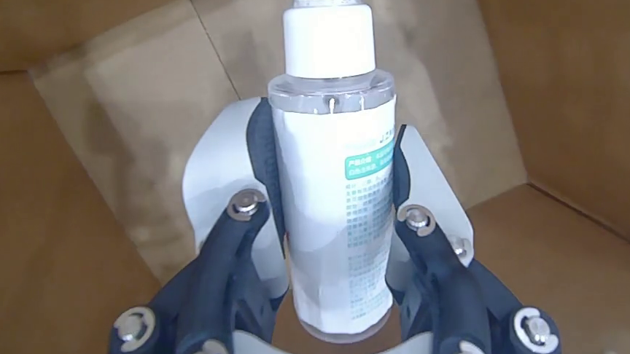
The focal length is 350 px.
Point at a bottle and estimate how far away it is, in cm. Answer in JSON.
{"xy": [334, 103], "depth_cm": 9.6}
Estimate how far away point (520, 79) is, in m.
0.23
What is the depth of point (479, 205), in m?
0.27
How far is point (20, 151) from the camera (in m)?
0.19
